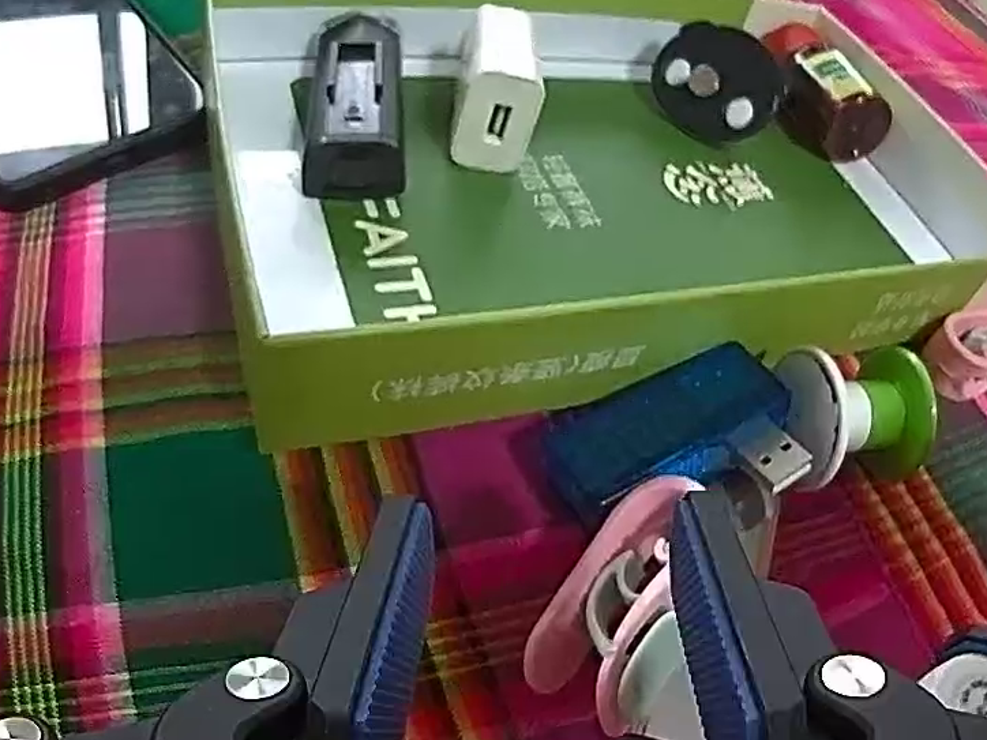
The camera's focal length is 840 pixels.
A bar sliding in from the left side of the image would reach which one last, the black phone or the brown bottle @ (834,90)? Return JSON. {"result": "the brown bottle"}
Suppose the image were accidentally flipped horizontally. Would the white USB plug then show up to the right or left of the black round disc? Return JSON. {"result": "right"}
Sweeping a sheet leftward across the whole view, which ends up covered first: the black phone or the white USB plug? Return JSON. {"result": "the white USB plug"}
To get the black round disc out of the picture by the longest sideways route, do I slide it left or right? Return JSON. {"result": "left"}
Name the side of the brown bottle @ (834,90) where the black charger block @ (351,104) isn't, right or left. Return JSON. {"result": "right"}
